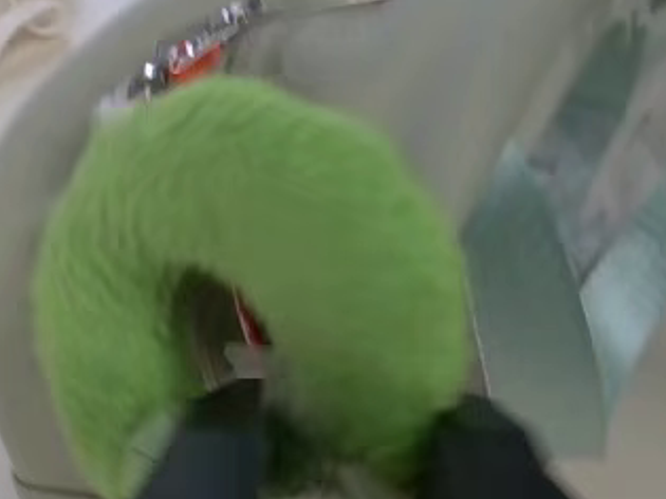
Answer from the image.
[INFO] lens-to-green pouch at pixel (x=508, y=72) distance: 12.0cm
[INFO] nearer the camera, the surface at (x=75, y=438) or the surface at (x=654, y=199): The surface at (x=75, y=438)
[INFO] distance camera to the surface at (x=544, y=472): 7.4cm
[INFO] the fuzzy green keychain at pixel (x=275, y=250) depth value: 8.2cm
